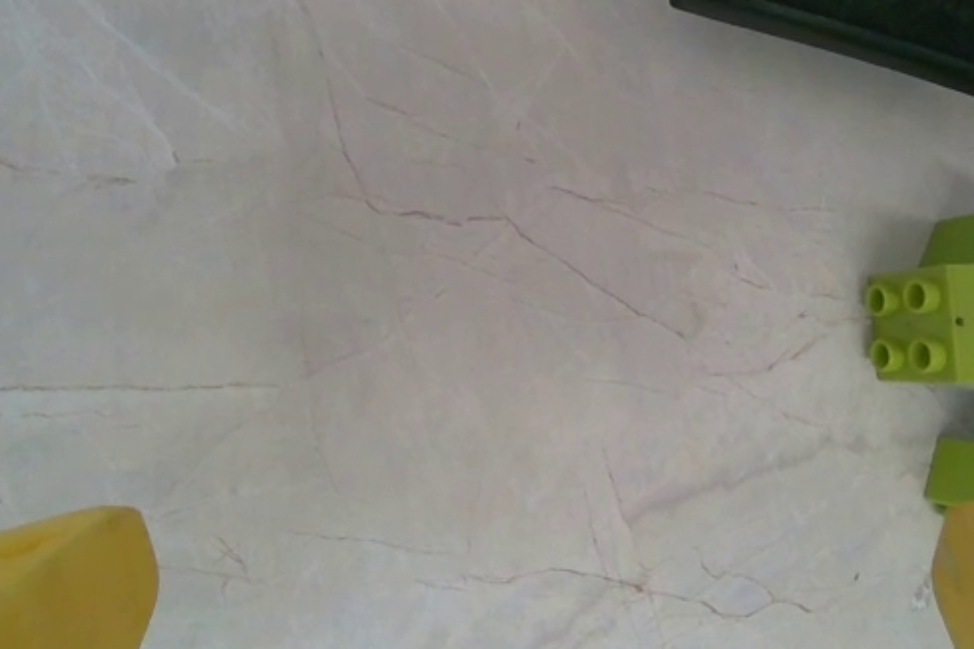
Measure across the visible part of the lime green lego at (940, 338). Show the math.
Actual size ≈ 3.0 cm
Opposite edges: (938, 267), (942, 381)
Size in the image = √((942 − 938)² + (381 − 267)²) = 114 px
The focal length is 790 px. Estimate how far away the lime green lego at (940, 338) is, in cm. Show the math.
Distance = focal length × actual size / size in the image = 790 × 3.0 / 114 = 20.8 cm
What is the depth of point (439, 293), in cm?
20.0
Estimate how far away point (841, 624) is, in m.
0.218
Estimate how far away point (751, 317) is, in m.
0.223
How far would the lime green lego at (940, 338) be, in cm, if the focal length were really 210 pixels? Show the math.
Distance = focal length × actual size / size in the image = 210 × 3.0 / 114 = 5.5 cm
